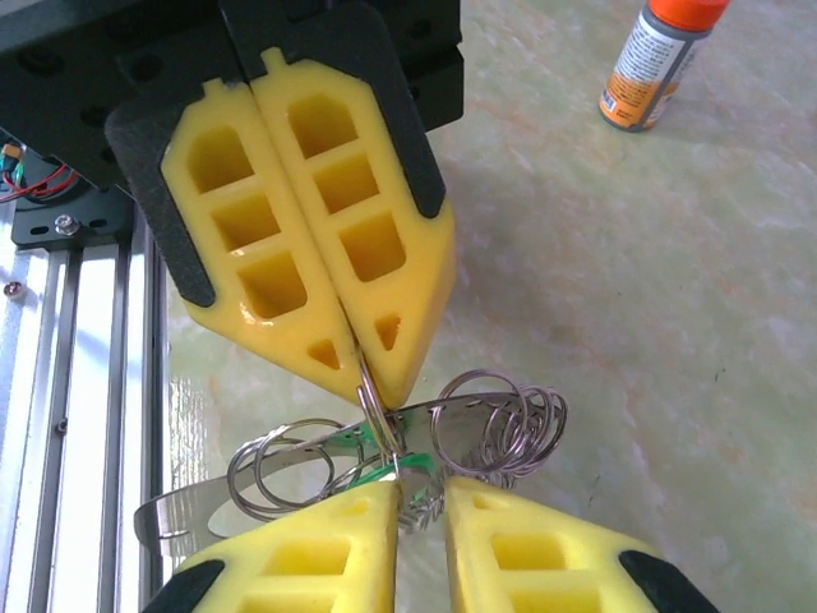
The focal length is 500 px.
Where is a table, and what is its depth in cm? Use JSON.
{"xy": [664, 281], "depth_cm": 34.9}
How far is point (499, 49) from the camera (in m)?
0.467
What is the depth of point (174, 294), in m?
0.313
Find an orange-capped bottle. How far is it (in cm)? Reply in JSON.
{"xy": [658, 58], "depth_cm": 36.5}
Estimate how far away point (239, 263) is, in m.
0.087
